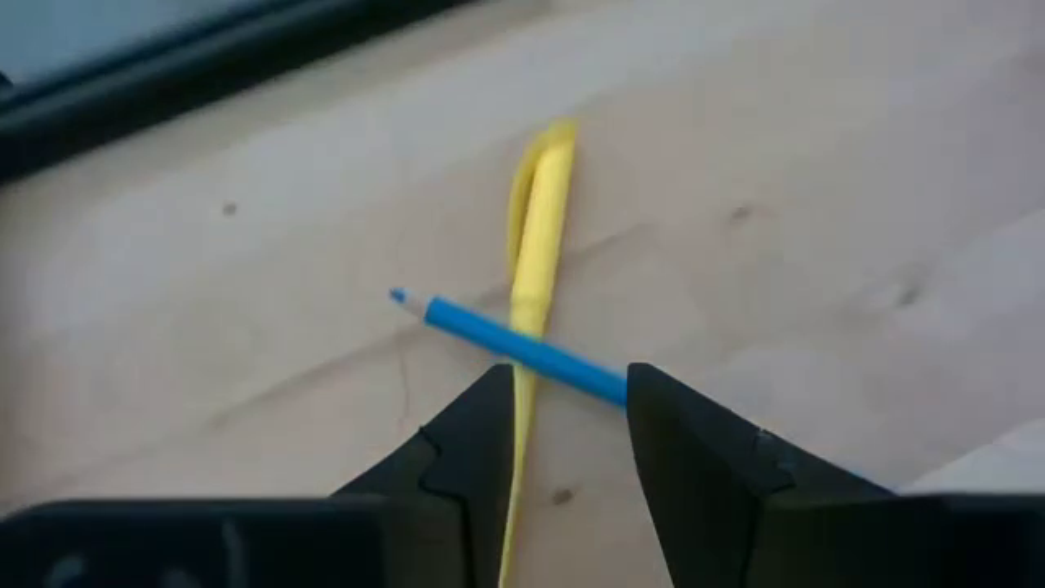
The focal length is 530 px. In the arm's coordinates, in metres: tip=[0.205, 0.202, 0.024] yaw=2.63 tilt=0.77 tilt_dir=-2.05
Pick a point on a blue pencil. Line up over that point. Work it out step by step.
Blue pencil: pixel (552, 361)
Going straight down, the gripper lands at: (569, 424)
Gap right in the image ≈ -0.005 m
Gap up in the image ≈ 0.015 m
Image right, in the arm's axes = (cos(yaw), sin(yaw)) = (cos(2.63), sin(2.63)) = (-0.872, 0.490)
Image up, in the arm's axes = (-sin(yaw), cos(yaw)) = (-0.490, -0.872)
Move = gap right × image right + gap up × image up = -0.005 × (-0.872, 0.490) + 0.015 × (-0.490, -0.872) = (-0.003, -0.016) m
Goal = tip + move = (0.205, 0.202) + (-0.003, -0.016) = (0.202, 0.186) m
Distance to move = √((-0.003)² + (-0.016)²) = 0.016 m
Already lined up (within 0.02 m)? 0.016 < 0.02, so yes
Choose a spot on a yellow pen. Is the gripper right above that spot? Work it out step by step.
Yellow pen: pixel (546, 169)
Going straight down, the gripper lands at: (569, 424)
Gap right in the image ≈ -0.005 m
Gap up in the image ≈ 0.079 m
Image right, in the arm's axes = (cos(yaw), sin(yaw)) = (cos(2.63), sin(2.63)) = (-0.872, 0.490)
Image up, in the arm's axes = (-sin(yaw), cos(yaw)) = (-0.490, -0.872)
Move = gap right × image right + gap up × image up = -0.005 × (-0.872, 0.490) + 0.079 × (-0.490, -0.872) = (-0.034, -0.071) m
Goal = tip + move = (0.205, 0.202) + (-0.034, -0.071) = (0.171, 0.131) m
Distance to move = √((-0.034)² + (-0.071)²) = 0.079 m
Lined up (within 0.02 m)? 0.079 ≥ 0.02, so no
